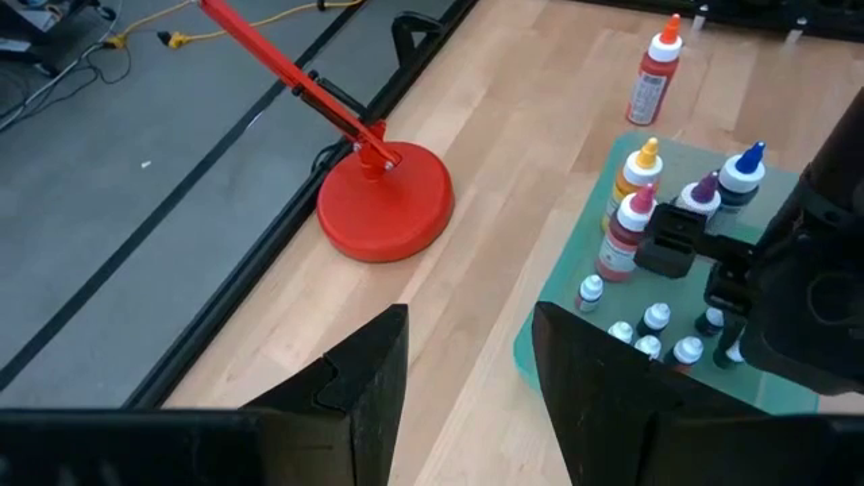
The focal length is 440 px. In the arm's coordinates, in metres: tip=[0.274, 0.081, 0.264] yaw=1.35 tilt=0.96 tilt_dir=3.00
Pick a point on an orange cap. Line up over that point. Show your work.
Orange cap: pixel (670, 31)
Where the gripper would land: (493, 473)
Gap right in the picture ≈ 0.200 m
Gap up in the picture ≈ 0.361 m
Picture right, in the arm's axes = (cos(yaw), sin(yaw)) = (cos(1.35), sin(1.35)) = (0.219, 0.976)
Picture up, in the arm's axes = (-sin(yaw), cos(yaw)) = (-0.976, 0.219)
Move = gap right × picture right + gap up × picture up = 0.200 × (0.219, 0.976) + 0.361 × (-0.976, 0.219) = (-0.309, 0.274) m
Goal = tip + move = (0.274, 0.081) + (-0.309, 0.274) = (-0.035, 0.355) m
Length of the move = √((-0.309)² + 0.274²) = 0.413 m
Lined up to begin with (within 0.02 m)? 0.413 ≥ 0.02, so no
